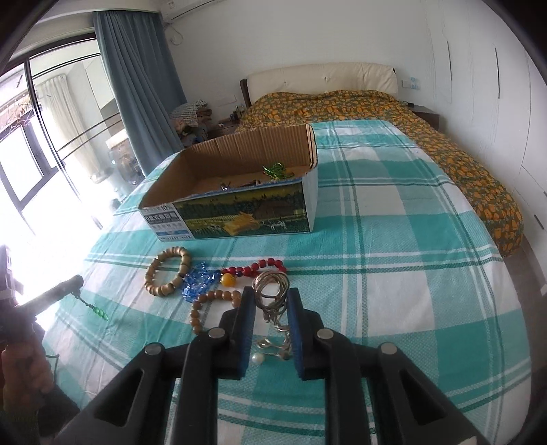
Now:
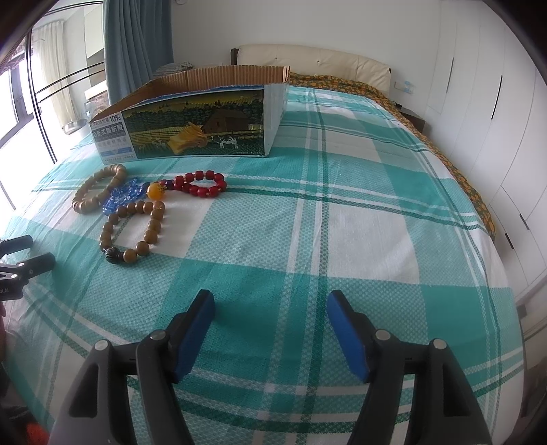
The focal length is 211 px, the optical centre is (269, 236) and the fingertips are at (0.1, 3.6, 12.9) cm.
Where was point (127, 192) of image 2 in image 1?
[201, 279]
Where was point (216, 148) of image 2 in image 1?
[268, 230]
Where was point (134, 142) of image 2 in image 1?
[190, 226]
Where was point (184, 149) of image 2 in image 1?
[239, 231]
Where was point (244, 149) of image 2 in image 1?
[292, 228]
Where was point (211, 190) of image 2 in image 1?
[275, 276]
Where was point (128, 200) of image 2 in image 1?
[205, 288]
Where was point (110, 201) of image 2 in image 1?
[188, 289]
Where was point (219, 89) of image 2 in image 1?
[263, 185]
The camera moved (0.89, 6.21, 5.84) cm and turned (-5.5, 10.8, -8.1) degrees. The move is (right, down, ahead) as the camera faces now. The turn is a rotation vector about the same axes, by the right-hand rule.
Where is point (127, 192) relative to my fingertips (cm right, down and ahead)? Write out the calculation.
Match in image 1: (201, 279)
Lens distortion: too large to triangulate
Depth ≈ 18.4 cm
Right of the camera ≈ -15.2 cm
Down from the camera ≈ -4.7 cm
Offset = (right, down, depth) − fingertips = (-15.2, -4.7, 18.4) − (0.1, 3.6, 12.9) = (-15.3, -8.3, 5.5) cm
Between the fingers? no
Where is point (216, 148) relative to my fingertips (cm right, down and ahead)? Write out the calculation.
Match in image 1: (268, 230)
Lens distortion: too large to triangulate
Depth ≈ 22.5 cm
Right of the camera ≈ -6.1 cm
Down from the camera ≈ -10.2 cm
Offset = (right, down, depth) − fingertips = (-6.1, -10.2, 22.5) − (0.1, 3.6, 12.9) = (-6.2, -13.8, 9.6) cm
Between the fingers? no
